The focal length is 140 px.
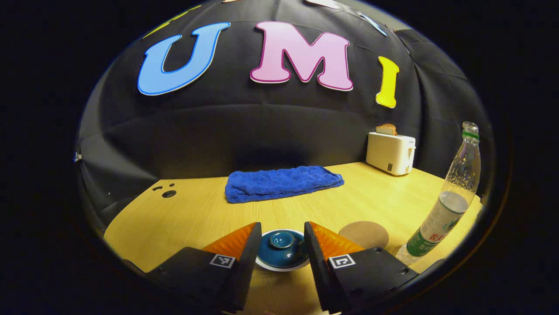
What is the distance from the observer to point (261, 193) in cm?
34.4

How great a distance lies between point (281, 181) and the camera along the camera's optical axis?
410mm

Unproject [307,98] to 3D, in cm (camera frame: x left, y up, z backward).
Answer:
(-7.5, 21.6, -39.5)

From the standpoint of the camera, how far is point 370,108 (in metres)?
0.456

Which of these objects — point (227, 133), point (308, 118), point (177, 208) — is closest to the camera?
point (177, 208)

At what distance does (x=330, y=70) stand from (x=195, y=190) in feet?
2.017

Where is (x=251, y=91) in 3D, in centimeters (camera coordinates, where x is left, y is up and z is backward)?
(8.7, 21.7, -34.3)

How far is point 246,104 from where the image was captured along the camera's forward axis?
1.181ft

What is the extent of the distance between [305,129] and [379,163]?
0.356 metres

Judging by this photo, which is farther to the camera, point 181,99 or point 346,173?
point 346,173

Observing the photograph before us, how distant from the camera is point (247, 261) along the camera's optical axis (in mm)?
71

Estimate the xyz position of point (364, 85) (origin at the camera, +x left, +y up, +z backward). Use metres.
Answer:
(-0.318, 0.329, -0.404)

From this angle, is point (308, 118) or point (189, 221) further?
point (308, 118)

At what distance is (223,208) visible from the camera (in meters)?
0.297

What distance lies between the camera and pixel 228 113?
0.360 metres

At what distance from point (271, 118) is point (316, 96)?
0.166m

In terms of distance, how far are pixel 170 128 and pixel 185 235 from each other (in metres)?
0.349

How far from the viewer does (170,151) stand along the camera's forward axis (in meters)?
0.368

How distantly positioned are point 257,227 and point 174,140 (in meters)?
0.419

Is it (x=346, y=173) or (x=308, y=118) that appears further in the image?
(x=346, y=173)

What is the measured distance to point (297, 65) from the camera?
12.98 inches

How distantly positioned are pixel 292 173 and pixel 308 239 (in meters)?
0.355

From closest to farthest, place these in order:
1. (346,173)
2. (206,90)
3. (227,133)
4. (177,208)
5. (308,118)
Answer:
(177,208), (206,90), (227,133), (308,118), (346,173)
